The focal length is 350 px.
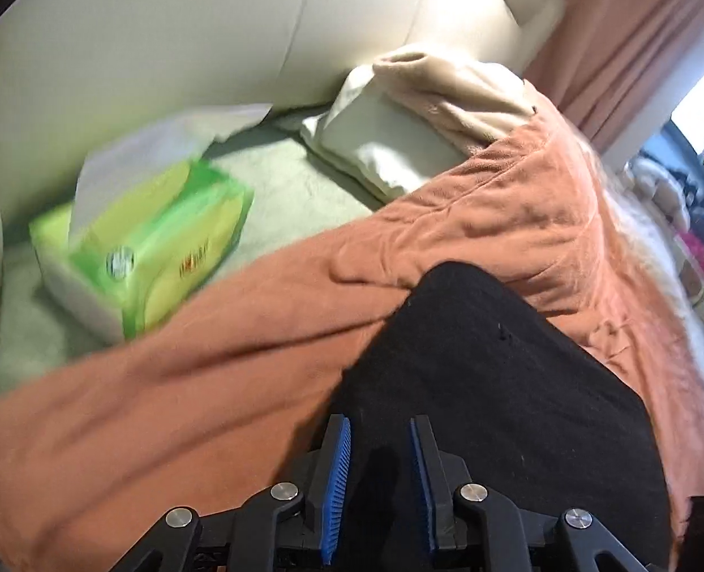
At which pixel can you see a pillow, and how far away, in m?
[391,152], 0.352 m

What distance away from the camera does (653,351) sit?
0.482 meters

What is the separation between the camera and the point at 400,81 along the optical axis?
1.019ft

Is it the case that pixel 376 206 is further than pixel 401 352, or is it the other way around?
pixel 376 206

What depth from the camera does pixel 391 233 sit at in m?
0.295

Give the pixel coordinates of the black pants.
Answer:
(499,395)

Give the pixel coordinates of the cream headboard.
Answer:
(176, 39)

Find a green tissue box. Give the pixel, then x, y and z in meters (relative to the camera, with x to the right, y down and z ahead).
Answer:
(148, 259), at (-0.103, -0.016, 0.155)

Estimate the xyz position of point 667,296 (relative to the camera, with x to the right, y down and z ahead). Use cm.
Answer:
(91.8, -1.1, 71.1)

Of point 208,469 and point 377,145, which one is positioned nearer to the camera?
point 208,469

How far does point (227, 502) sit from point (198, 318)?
0.102 m

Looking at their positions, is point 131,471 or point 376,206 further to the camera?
point 376,206

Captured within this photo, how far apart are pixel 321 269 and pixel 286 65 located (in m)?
0.203

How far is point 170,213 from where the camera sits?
17.4 cm

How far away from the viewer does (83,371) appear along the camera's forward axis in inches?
5.48

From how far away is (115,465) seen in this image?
4.81 inches

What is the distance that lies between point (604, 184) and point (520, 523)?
1.152m

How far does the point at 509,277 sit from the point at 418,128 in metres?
0.180

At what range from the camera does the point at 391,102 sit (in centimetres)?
33.8

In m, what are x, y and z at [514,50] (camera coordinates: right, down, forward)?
(0.547, -0.878, 0.942)

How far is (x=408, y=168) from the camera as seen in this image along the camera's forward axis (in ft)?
1.148
